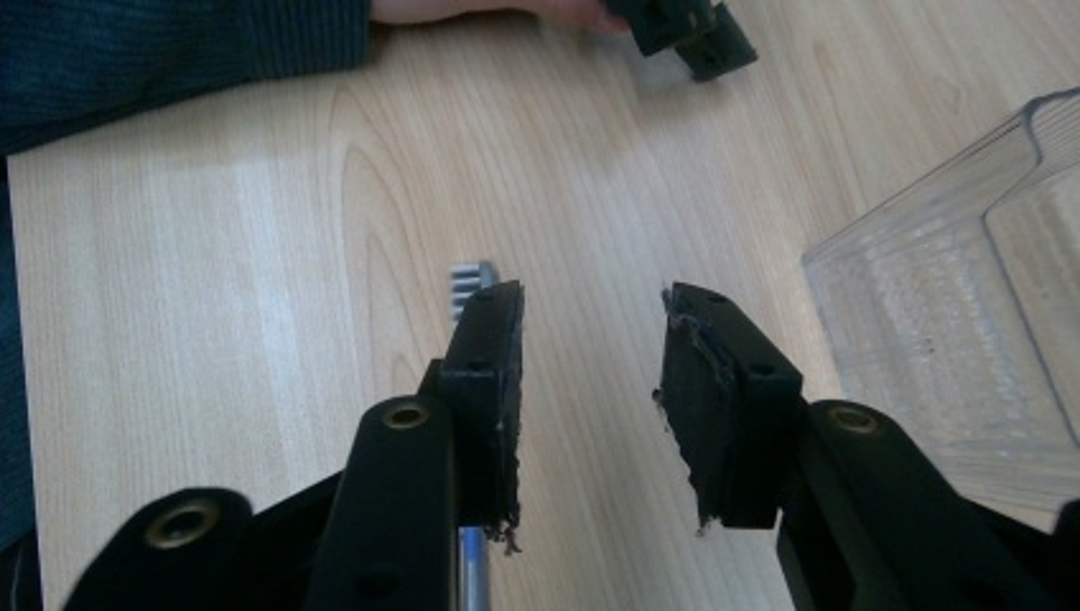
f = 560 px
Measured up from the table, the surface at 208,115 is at 0.0 inches.
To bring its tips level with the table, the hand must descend 4.1 inches.
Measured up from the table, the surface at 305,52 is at 0.8 inches.
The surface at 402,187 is 0.0 inches above the table.
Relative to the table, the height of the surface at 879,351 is 1.1 inches.
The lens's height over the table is 8.4 inches.
